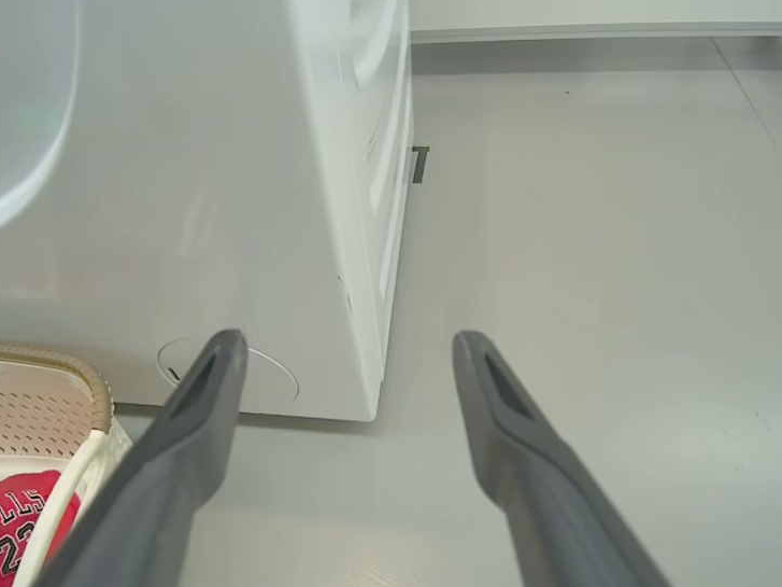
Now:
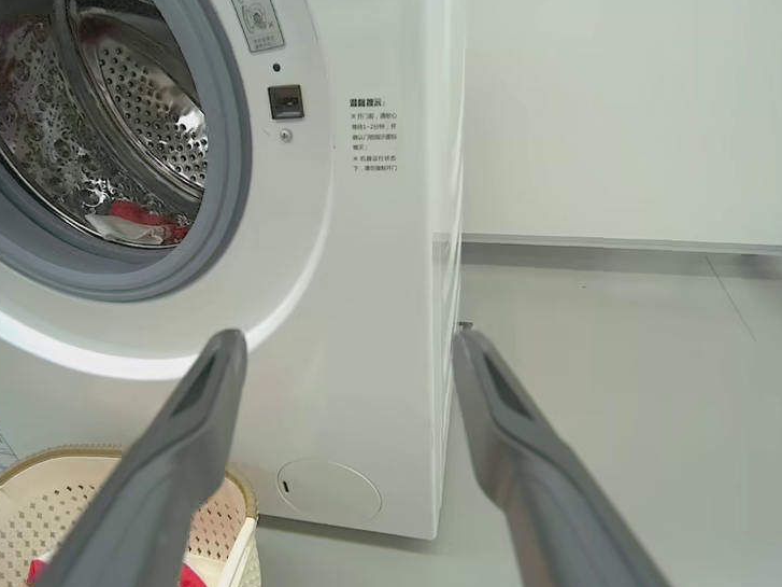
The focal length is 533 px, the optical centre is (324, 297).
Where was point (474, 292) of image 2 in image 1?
[429, 108]
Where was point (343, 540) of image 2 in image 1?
[261, 426]
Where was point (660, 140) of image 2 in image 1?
out of view
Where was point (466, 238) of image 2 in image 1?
[421, 39]
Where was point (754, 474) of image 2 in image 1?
[770, 307]
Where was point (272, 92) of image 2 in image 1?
out of view
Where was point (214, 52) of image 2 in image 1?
out of view
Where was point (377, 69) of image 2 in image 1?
out of view
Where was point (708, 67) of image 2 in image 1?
out of view
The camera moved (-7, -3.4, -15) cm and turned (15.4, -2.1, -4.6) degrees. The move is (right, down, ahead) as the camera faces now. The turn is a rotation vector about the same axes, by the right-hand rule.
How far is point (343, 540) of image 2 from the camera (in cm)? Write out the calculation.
Same point in image 1: (261, 426)
Lens distortion: small
Corrected for the turn = (261, 426) rotated by (-15.4, 2.1, 4.6) degrees = (258, 586)
Parallax in x = 258 - 343 = -85 px
Pixels from centre = 258 - 324 = -66 px
Depth = (focal length · move right - pixels from centre · move ahead) / parallax = (533 · (-7) - (-66) · (-15)) / (-85) = (-3731 - 990) / (-85) = -4721 / (-85) = 55.5 cm
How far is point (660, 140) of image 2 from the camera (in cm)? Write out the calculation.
Same point in image 1: out of view, so can't triangulate
Estimated depth ≈ 77.8 cm
